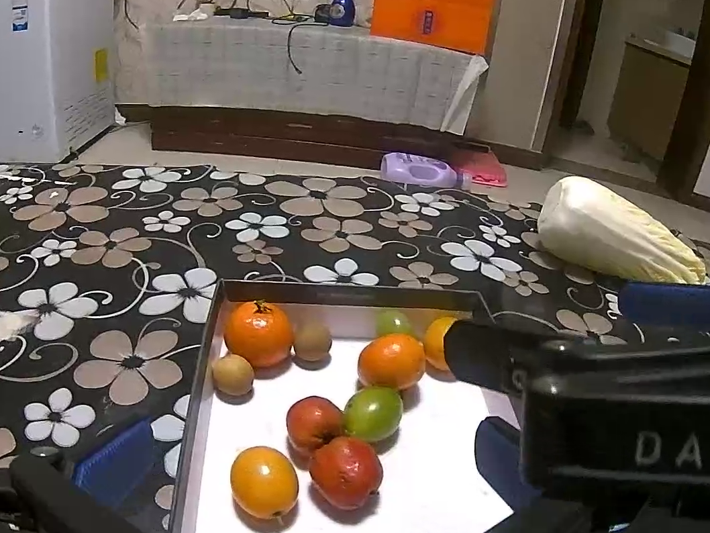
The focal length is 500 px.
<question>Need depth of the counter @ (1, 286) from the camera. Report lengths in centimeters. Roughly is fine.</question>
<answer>35 cm</answer>
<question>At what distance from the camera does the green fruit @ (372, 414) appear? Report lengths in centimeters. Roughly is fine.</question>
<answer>26 cm</answer>
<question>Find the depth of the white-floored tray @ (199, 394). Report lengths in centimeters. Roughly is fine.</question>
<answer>25 cm</answer>
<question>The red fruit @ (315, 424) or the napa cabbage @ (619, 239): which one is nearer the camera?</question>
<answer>The red fruit</answer>
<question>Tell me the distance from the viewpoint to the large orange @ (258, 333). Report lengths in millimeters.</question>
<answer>296 mm</answer>
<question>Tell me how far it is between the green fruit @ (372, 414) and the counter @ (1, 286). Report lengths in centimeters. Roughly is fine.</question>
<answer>31 cm</answer>
